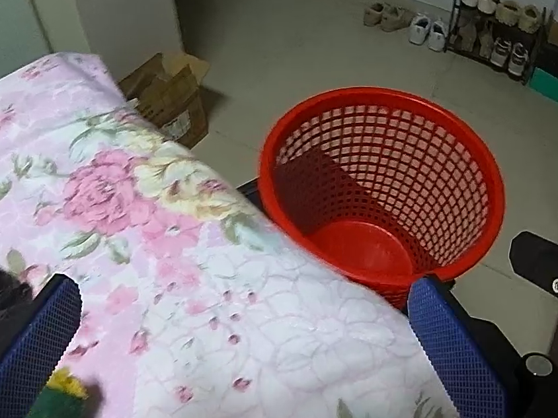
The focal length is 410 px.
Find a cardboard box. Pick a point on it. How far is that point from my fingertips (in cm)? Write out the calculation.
Where the fingertips would meet: pixel (240, 273), depth ≈ 13.1 cm
Cardboard box: pixel (163, 87), depth ≈ 112.0 cm
Ahead = object depth - fingertip depth = 112.0 - 13.1 = 98.9 cm
Right of the fingertips ≈ -21.9 cm
Down from the fingertips ≈ -26.0 cm
Total distance = √(ahead² + right² + down²) = √(98.9² + (-21.9)² + (-26.0)²) = 104.6 cm
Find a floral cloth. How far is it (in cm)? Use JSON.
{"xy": [274, 409], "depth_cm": 18.5}
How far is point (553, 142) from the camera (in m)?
1.167
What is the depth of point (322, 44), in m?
1.664
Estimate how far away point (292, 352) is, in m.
0.206
